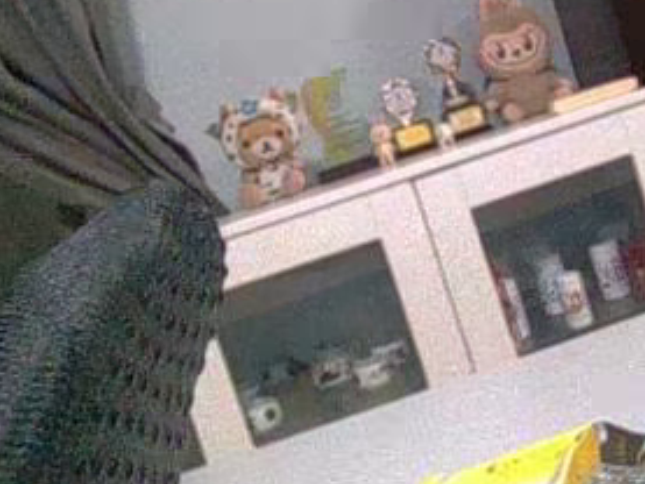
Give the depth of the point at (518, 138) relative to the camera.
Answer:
The depth is 1215 millimetres.
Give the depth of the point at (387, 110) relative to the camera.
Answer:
The depth is 1499 millimetres.
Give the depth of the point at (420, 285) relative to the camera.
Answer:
The depth is 1236 millimetres.
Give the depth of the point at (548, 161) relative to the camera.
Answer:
The depth is 1219 millimetres.
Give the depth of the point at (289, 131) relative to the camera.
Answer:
The depth is 1459 millimetres.
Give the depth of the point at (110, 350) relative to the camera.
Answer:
The depth is 77 millimetres.
